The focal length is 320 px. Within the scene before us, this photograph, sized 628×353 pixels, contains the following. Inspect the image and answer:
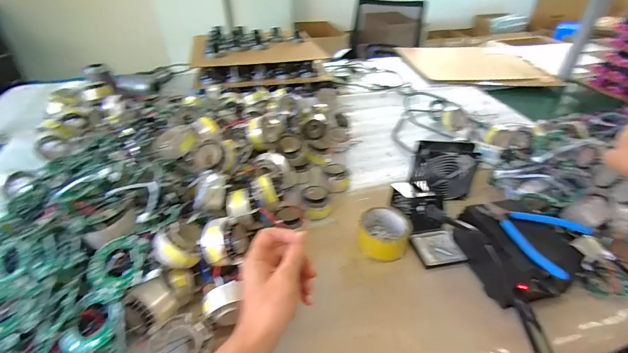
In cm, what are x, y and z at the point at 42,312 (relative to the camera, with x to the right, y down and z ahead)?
(-31.9, 15.9, 39.9)

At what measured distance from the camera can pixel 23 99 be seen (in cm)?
100.9

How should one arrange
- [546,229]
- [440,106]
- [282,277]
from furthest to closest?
[440,106], [546,229], [282,277]

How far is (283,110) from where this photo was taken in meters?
0.88

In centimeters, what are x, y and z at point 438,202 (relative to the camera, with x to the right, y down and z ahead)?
(21.7, 4.5, 55.5)

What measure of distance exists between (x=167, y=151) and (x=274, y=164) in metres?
0.18

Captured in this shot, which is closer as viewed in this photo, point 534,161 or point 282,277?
point 282,277

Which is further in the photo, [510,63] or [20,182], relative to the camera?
[510,63]

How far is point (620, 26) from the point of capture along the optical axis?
115.5 cm

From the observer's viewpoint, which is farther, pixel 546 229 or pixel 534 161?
pixel 534 161

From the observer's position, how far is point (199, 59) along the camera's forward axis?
1.06 m

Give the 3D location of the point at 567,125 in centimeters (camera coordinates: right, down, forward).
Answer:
(60.7, -12.2, 74.8)

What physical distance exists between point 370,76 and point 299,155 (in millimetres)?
702

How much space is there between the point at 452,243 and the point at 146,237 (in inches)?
18.47

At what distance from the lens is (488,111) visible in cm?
99.5

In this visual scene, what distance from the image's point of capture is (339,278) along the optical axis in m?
0.52

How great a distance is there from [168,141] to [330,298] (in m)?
0.38

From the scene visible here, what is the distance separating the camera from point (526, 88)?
133.5cm

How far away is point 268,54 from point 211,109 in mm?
466

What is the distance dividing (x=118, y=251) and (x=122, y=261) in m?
0.02

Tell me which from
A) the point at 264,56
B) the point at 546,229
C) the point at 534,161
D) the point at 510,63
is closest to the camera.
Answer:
the point at 546,229

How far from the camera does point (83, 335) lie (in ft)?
1.27

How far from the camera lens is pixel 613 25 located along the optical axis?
116.5 cm
